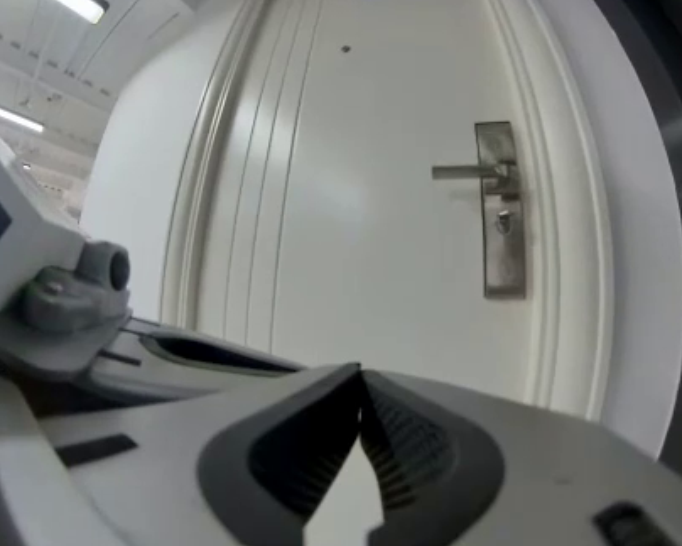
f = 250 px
### camera to pixel 367,301 distance pls
(A) 47.4 centimetres
(B) 97.4 centimetres
(A)

### camera distance: pixel 232,308 less than pixel 360,360?
(A) No
(B) Yes
(A)

### Please estimate how far pixel 438,423 lies from pixel 269,134.
(A) 43.0 centimetres
(B) 26.3 centimetres
(C) 114.5 centimetres
(D) 70.1 centimetres
(D)

### camera to pixel 311,178 distance pls
(A) 53.8 centimetres
(B) 26.6 centimetres
(C) 37.8 centimetres
(A)

### In three-dimensional space, how far apart are pixel 367,301 and pixel 232,308?
(A) 22.8 centimetres
(B) 73.8 centimetres
(C) 33.8 centimetres
(D) 49.9 centimetres
(C)

### What's the camera's distance to pixel 269,134?
(A) 99.6 centimetres
(B) 59.7 centimetres
(B)

